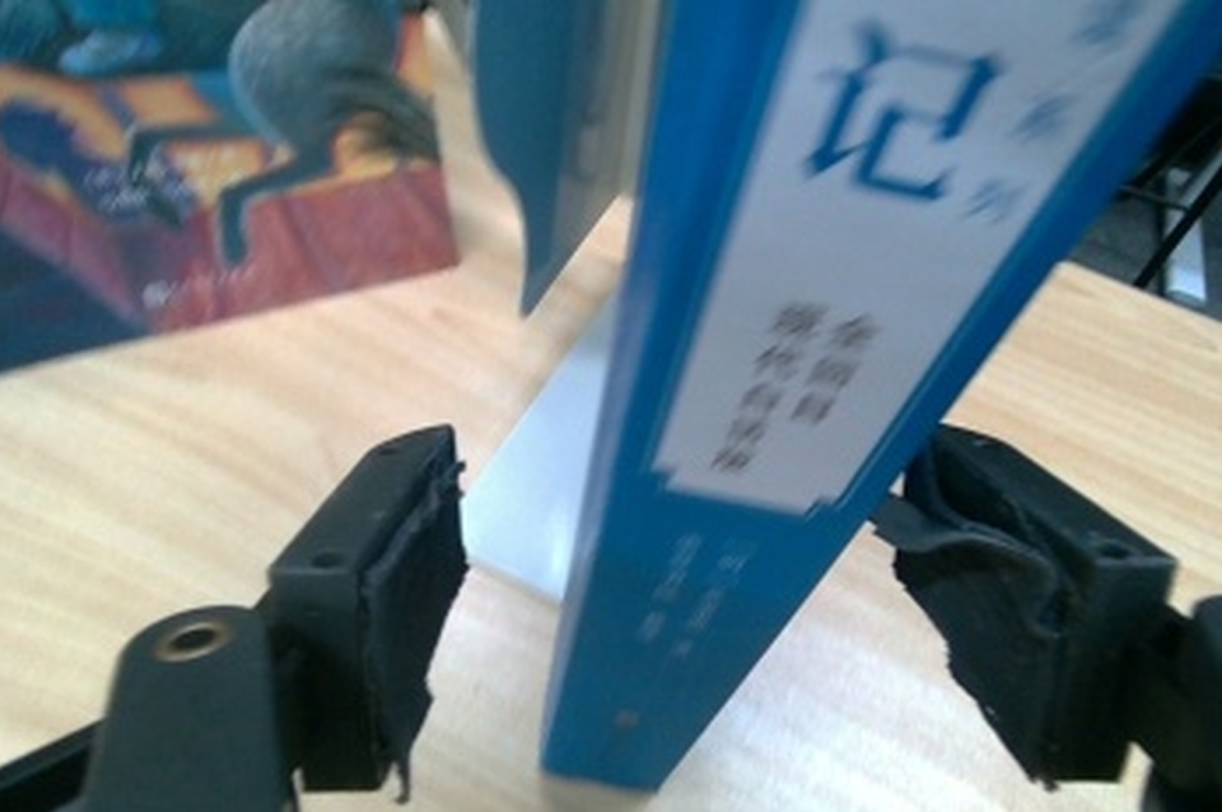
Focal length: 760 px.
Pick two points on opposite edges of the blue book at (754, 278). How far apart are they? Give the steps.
True span ≈ 3.2 cm
Edges: (642, 193), (941, 419)
Span in pixels = √((941 - 642)² + (419 - 193)²) = 375 px
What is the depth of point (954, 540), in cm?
8.3
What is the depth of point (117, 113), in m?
0.20
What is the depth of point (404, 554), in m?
0.08
